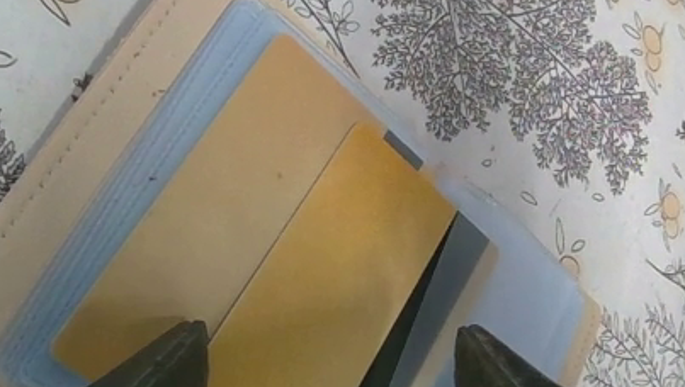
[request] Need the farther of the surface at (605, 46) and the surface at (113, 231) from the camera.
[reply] the surface at (605, 46)
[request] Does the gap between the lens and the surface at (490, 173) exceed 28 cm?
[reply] no
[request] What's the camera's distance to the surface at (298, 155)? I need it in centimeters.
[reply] roughly 16.6 cm
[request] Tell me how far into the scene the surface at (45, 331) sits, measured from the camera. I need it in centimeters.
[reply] roughly 13.6 cm
